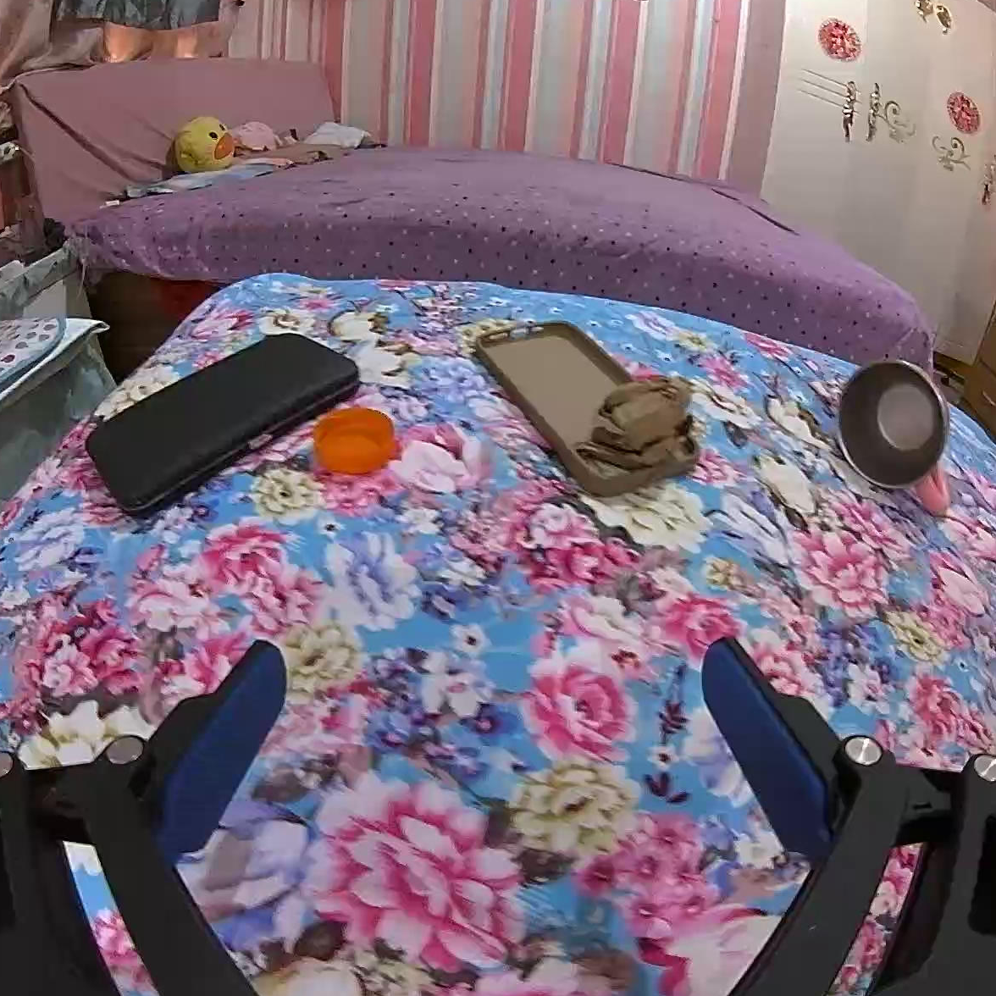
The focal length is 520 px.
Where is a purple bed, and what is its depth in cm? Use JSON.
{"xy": [490, 223], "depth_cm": 85.3}
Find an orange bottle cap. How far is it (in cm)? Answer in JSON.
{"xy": [355, 439], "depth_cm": 24.5}
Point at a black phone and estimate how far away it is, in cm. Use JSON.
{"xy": [224, 430], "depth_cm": 23.6}
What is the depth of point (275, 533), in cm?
20.5
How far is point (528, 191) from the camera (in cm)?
102.7
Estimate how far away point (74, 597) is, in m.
0.162
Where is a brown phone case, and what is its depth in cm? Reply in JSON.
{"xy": [558, 384], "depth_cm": 30.5}
